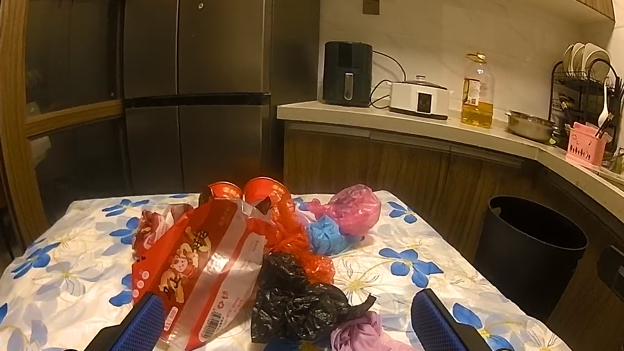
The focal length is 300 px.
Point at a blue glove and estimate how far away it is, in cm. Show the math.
Position in the image: (330, 235)
Edges: (320, 218), (339, 253)
Apparent span = √((339 - 320)² + (253 - 218)²) = 40 px
True span ≈ 5.6 cm
Distance = focal length × true span / apparent span = 300 × 5.6 / 40 = 42.0 cm
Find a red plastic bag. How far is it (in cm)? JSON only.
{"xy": [288, 225], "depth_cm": 36.5}
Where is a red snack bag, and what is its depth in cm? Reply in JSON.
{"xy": [196, 274], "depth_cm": 27.0}
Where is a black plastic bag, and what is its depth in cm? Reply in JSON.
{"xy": [293, 303], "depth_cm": 25.7}
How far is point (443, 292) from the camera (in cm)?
35.5
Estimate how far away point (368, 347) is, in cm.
25.5
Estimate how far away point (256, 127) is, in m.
0.99
